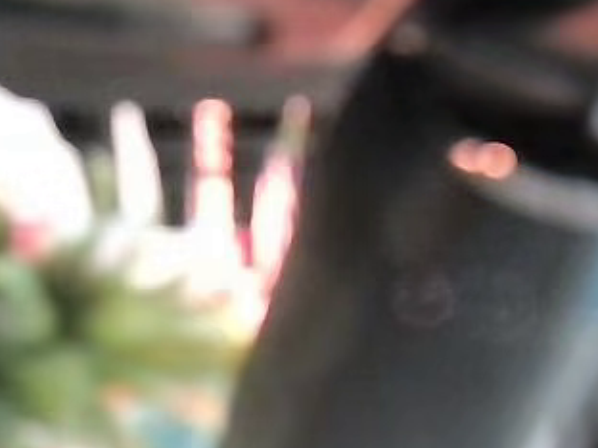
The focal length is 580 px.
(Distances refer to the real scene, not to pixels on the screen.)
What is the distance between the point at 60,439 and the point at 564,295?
0.435ft

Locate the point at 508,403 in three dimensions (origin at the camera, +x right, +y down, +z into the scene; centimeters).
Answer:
(2.0, 1.8, 5.9)

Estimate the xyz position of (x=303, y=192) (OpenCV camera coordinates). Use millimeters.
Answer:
(0, -3, 64)

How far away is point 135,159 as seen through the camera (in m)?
0.125

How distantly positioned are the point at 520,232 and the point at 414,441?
2.5cm

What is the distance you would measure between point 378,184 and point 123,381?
118 mm

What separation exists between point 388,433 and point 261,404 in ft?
0.047

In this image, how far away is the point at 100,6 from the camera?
0.162ft

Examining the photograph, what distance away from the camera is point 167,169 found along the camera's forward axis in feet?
0.422

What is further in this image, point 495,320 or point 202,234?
point 202,234

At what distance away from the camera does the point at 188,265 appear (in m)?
0.167

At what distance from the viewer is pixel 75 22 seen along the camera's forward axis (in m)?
0.051

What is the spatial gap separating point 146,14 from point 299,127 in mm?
79

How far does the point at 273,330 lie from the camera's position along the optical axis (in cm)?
6.4

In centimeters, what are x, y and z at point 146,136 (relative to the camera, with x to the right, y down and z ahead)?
(-3.2, -1.8, 12.1)

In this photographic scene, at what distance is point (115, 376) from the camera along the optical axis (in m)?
0.148

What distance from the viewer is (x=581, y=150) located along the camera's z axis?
58mm

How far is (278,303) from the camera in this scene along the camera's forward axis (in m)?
0.064

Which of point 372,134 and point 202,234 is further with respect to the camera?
point 202,234

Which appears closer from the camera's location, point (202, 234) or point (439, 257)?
point (439, 257)
